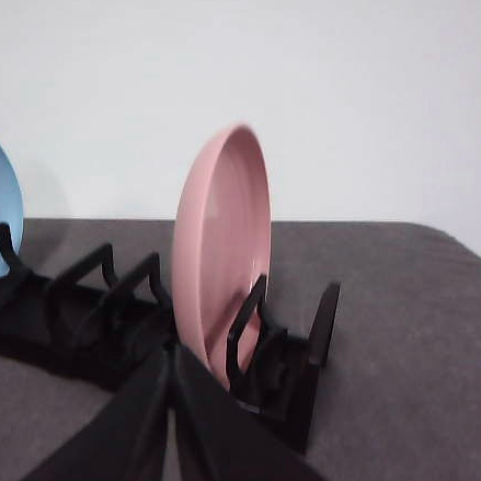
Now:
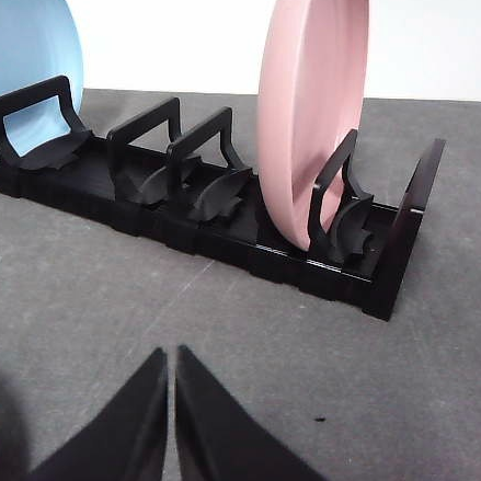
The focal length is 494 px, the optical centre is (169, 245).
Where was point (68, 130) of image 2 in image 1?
[7, 270]
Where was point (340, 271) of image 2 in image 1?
[258, 411]
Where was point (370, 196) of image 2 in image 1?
[284, 330]
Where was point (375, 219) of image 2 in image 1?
[291, 349]
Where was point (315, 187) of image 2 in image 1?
[228, 337]
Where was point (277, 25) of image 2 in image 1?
[182, 213]
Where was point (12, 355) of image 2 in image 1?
out of view
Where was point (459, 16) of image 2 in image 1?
[353, 154]
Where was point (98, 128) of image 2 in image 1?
[37, 261]
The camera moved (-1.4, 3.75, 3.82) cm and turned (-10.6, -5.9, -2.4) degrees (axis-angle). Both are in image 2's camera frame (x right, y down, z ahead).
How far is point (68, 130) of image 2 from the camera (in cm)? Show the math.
In image 1: (7, 270)
Lens distortion: small
Corrected for the turn = (7, 270) rotated by (10.6, 5.9, 2.4) degrees = (62, 173)
Disparity in y = 173 - 130 = 43 px
Pixels from centre = 173 - 245 = -72 px
Depth = (focal length · move down - pixels from centre · move ahead) / disparity = (494 · 3.75 - (-72) · 3.82) / 43 = (1852.5 - (-275.04)) / 43 = 2127.54 / 43 = 49.5 cm
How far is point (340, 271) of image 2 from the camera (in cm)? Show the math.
In image 1: (258, 411)
Lens distortion: small
Corrected for the turn = (258, 411) rotated by (10.6, 5.9, 2.4) degrees = (302, 321)
Disparity in y = 321 - 271 = 50 px
Pixels from centre = 321 - 245 = 76 px
Depth = (focal length · move down - pixels from centre · move ahead) / disparity = (494 · 3.75 - 76 · 3.82) / 50 = (1852.5 - 290.32) / 50 = 1562.18 / 50 = 31.2 cm
